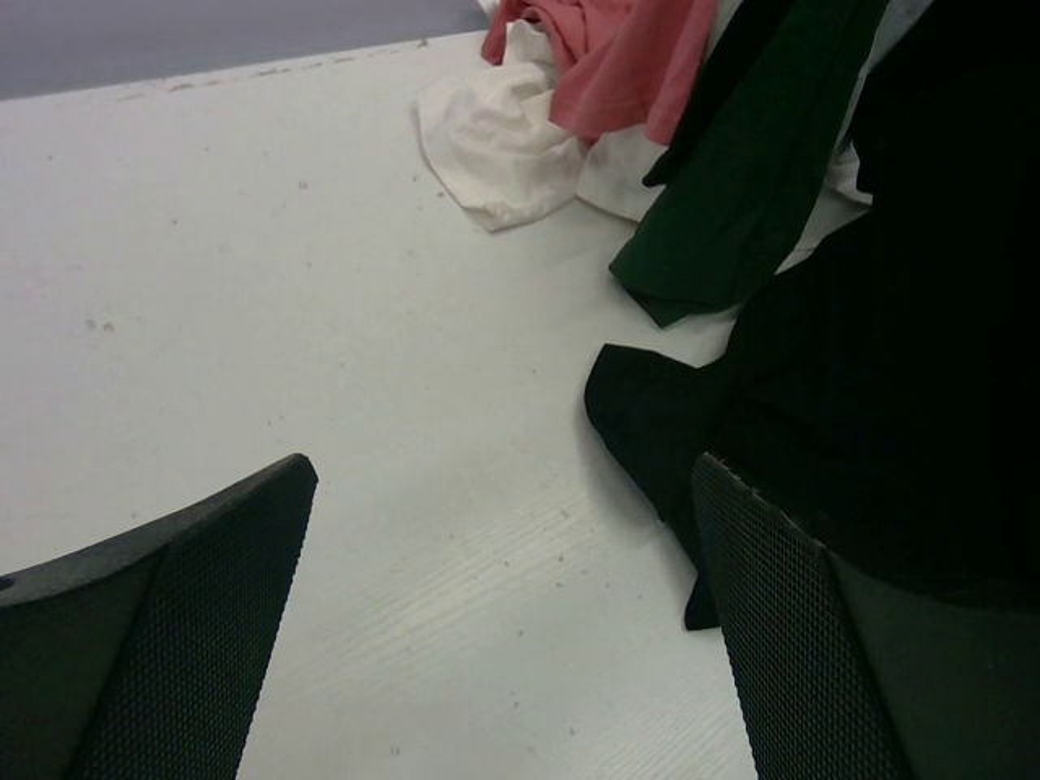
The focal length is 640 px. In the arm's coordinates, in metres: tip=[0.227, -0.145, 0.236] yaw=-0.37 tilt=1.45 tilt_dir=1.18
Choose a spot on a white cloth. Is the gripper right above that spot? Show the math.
White cloth: at (504, 161)
Going straight down, the gripper lands at: (430, 683)
Offset right in the picture ≈ 0.025 m
Offset up in the picture ≈ 0.403 m
Picture right, in the arm's axes = (cos(yaw), sin(yaw)) = (cos(-0.37), sin(-0.37)) = (0.932, -0.362)
Picture up, in the arm's axes = (-sin(yaw), cos(yaw)) = (0.362, 0.932)
Move = offset right * picture right + offset up * picture up = 0.025 * (0.932, -0.362) + 0.403 * (0.362, 0.932) = (0.169, 0.367) m
New position = tip + move = (0.227, -0.145) + (0.169, 0.367) = (0.396, 0.222) m
Distance to move = sqrt(0.169^2 + 0.367^2) = 0.404 m
Lined up (within 0.02 m)? 0.404 >= 0.02, so no
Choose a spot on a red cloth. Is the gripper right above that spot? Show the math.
Red cloth: at (634, 80)
Going straight down, the gripper lands at: (430, 683)
Offset right in the picture ≈ 0.098 m
Offset up in the picture ≈ 0.363 m
Picture right, in the arm's axes = (cos(yaw), sin(yaw)) = (cos(-0.37), sin(-0.37)) = (0.932, -0.362)
Picture up, in the arm's axes = (-sin(yaw), cos(yaw)) = (0.362, 0.932)
Move = offset right * picture right + offset up * picture up = 0.098 * (0.932, -0.362) + 0.363 * (0.362, 0.932) = (0.223, 0.303) m
New position = tip + move = (0.227, -0.145) + (0.223, 0.303) = (0.450, 0.158) m
Distance to move = sqrt(0.223^2 + 0.303^2) = 0.376 m
Lined up (within 0.02 m)? 0.376 >= 0.02, so no
